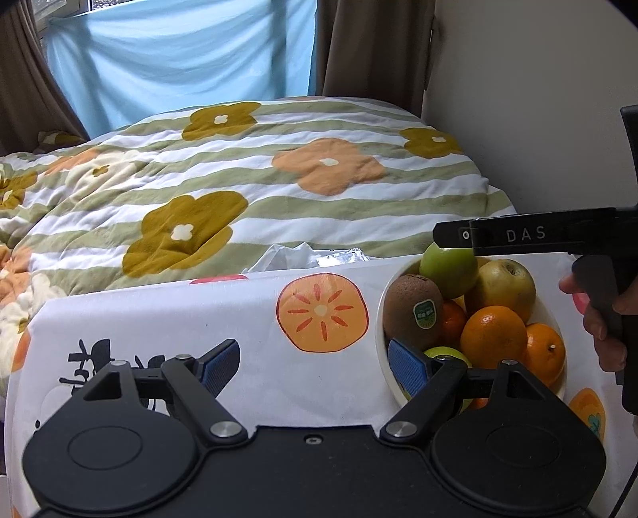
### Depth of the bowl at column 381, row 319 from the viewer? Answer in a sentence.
The bowl at column 381, row 319 appears at a camera distance of 227 millimeters.

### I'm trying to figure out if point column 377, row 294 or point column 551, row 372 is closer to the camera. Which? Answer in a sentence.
Of point column 377, row 294 and point column 551, row 372, the shallower in depth is point column 551, row 372.

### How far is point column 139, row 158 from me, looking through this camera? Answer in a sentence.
Looking through the camera, point column 139, row 158 is about 776 millimeters away.

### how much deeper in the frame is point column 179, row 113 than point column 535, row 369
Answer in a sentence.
From the viewpoint, point column 179, row 113 is farther than point column 535, row 369 by approximately 757 millimeters.

